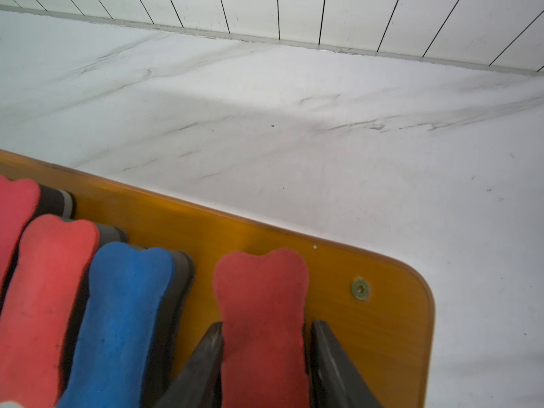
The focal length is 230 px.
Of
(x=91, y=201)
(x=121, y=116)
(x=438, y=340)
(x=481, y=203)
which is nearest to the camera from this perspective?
(x=91, y=201)

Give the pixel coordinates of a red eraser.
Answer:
[261, 283]

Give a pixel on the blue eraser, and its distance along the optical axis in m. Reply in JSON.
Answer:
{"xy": [126, 310], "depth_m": 0.088}

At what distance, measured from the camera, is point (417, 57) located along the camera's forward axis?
30.1 centimetres

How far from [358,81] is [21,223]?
0.33 m

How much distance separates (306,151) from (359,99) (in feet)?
0.30

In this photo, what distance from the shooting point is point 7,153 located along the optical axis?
0.456 feet

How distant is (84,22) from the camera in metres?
0.36

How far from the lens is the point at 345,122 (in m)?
0.28

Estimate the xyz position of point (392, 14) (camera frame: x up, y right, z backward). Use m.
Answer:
(0.206, 0.141, -0.269)

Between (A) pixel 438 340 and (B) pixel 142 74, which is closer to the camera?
(A) pixel 438 340

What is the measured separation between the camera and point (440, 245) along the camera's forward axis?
23.8 cm

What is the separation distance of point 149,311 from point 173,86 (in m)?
0.31

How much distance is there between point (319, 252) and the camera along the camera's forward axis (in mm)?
106

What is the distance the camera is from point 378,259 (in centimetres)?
10.3

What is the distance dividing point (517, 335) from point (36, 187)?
37.6 cm

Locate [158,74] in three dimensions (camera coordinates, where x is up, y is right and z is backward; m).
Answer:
(0.173, -0.164, -0.325)

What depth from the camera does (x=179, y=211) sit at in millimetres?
117
